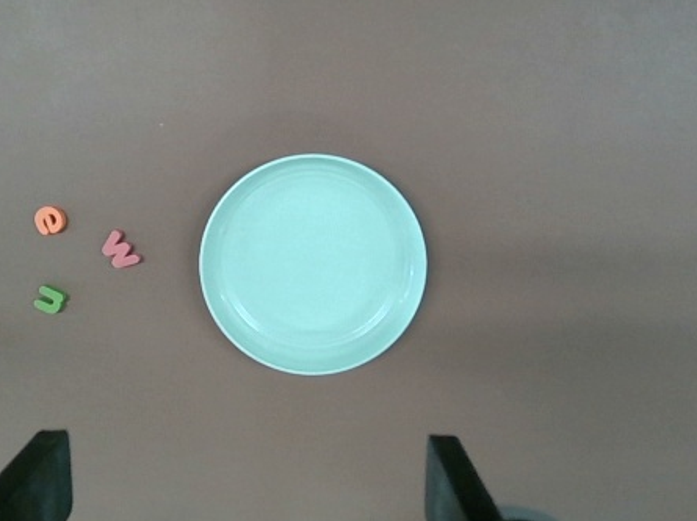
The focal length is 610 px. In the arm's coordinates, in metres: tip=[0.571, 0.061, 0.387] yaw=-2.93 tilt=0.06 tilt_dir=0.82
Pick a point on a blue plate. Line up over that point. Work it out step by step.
Blue plate: at (312, 252)
Spot straight below the gripper: (296, 230)
Gap right in the picture: about 0.014 m
Gap up in the picture: about -0.020 m
Picture right, in the arm's axes = (cos(yaw), sin(yaw)) = (cos(-2.93), sin(-2.93)) = (-0.978, -0.210)
Picture up, in the arm's axes = (-sin(yaw), cos(yaw)) = (0.210, -0.978)
Move = gap right * picture right + gap up * picture up = 0.014 * (-0.978, -0.210) + (-0.020) * (0.210, -0.978) = (-0.018, 0.017) m
New position = tip + move = (0.571, 0.061) + (-0.018, 0.017) = (0.553, 0.078) m
Distance to move = sqrt((-0.018)^2 + 0.017^2) = 0.025 m
Lined up before the move (within 0.02 m)? 0.025 >= 0.02, so no
